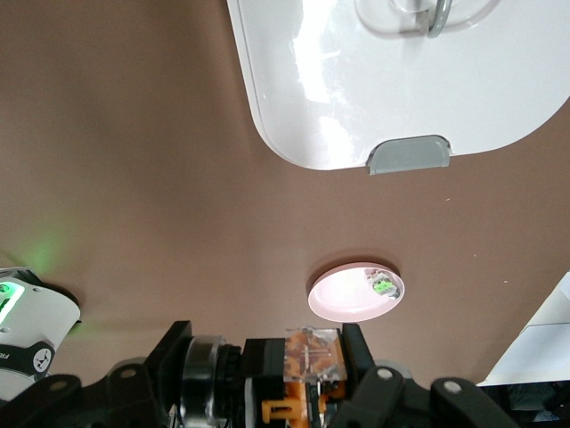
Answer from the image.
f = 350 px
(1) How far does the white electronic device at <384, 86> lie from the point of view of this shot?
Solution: 0.234m
